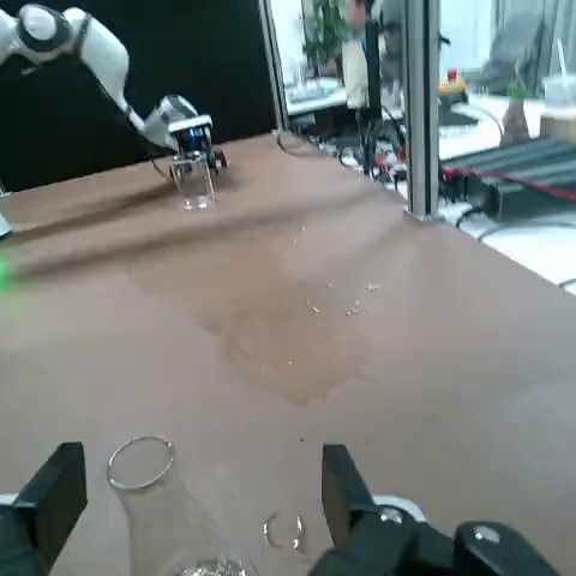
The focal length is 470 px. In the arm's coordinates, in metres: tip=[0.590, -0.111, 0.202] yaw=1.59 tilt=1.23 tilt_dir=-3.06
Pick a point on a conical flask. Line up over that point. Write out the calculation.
Conical flask: pixel (175, 540)
Spot straight below the gripper: below the picture
Gap right in the picture ≈ -0.072 m
Gap up in the picture ≈ 0.114 m
Picture right, in the arm's axes = (cos(yaw), sin(yaw)) = (cos(1.59), sin(1.59)) = (-0.019, 1.000)
Picture up, in the arm's axes = (-sin(yaw), cos(yaw)) = (-1.000, -0.019)
Move = gap right × picture right + gap up × picture up = -0.072 × (-0.019, 1.000) + 0.114 × (-1.000, -0.019) = (-0.113, -0.074) m
Goal = tip + move = (0.590, -0.111) + (-0.113, -0.074) = (0.477, -0.185) m
Length of the move = √((-0.113)² + (-0.074)²) = 0.135 m
Already lined up (within 0.02 m)? 0.135 ≥ 0.02, so no
